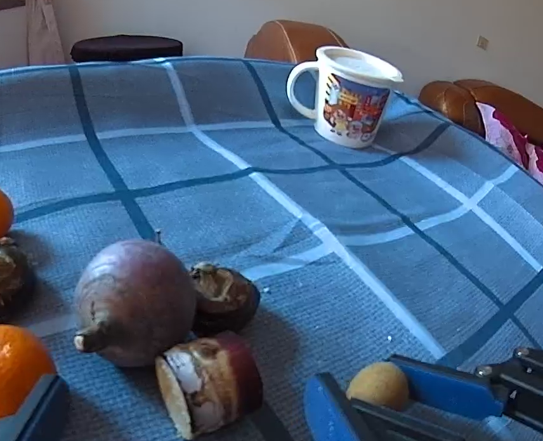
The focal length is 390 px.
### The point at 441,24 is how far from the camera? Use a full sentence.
The point at 441,24 lies at roughly 227.2cm from the camera.

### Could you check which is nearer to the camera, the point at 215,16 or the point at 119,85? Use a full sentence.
In the comparison between the point at 215,16 and the point at 119,85, the closer to the camera is the point at 119,85.

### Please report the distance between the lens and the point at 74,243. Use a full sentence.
The camera is separated from the point at 74,243 by 20.4cm.

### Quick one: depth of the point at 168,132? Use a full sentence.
The scene depth at the point at 168,132 is 36.2cm.

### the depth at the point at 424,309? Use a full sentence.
The distance from the camera to the point at 424,309 comes out to 22.4cm.

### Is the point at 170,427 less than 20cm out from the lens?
yes

